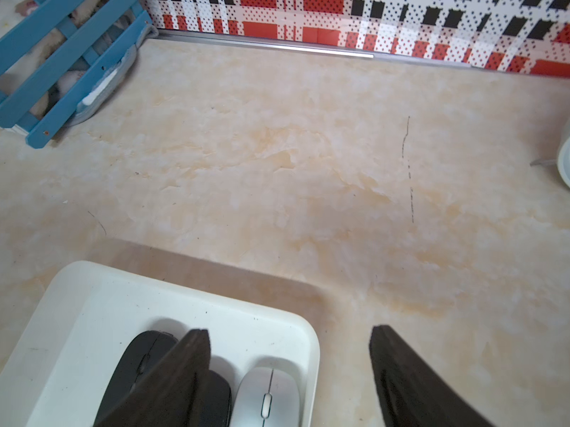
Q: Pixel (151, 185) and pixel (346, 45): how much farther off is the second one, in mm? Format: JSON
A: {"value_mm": 96}
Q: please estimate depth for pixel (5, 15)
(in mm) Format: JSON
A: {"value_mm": 325}
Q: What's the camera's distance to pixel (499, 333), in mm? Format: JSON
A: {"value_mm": 227}
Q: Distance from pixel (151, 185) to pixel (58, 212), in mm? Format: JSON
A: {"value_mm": 129}
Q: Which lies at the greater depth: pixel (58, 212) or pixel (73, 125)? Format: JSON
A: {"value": "pixel (73, 125)"}
